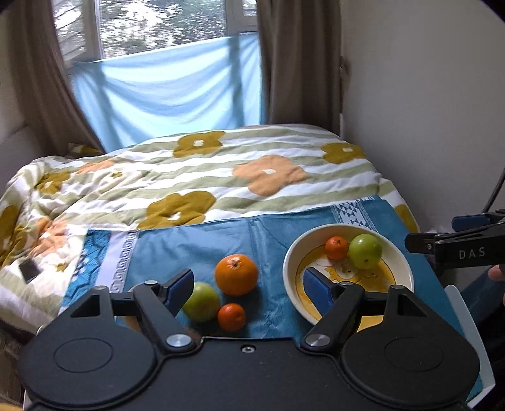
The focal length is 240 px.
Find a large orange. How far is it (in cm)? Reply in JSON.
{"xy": [235, 274], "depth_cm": 30.7}
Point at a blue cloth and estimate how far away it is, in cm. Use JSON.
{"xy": [205, 84], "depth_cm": 136.8}
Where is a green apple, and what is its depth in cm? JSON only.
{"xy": [365, 248], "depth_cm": 31.6}
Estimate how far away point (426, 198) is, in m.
0.802
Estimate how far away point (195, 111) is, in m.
1.467
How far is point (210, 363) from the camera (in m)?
0.053
